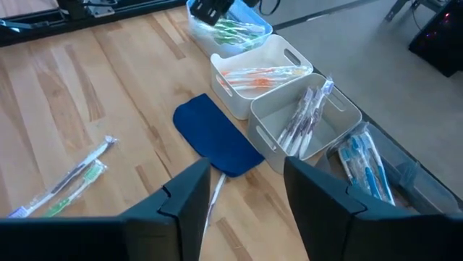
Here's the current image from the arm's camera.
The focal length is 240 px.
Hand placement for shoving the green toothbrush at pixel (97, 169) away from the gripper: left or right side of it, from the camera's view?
Right
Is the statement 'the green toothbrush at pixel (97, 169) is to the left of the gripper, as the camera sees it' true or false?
True
